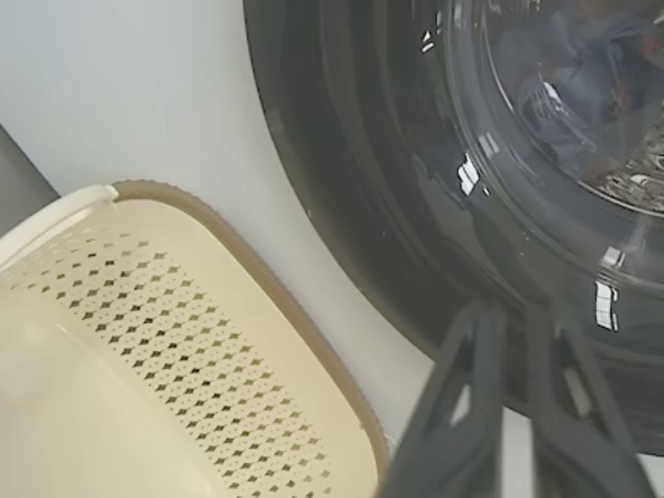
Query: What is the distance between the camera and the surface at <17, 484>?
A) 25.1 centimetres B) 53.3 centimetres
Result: B
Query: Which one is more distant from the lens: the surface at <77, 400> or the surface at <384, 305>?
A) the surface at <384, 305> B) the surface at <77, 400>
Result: B
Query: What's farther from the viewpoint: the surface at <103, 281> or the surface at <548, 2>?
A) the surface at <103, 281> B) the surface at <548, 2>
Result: A
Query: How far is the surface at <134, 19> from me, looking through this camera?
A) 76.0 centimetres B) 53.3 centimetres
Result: B
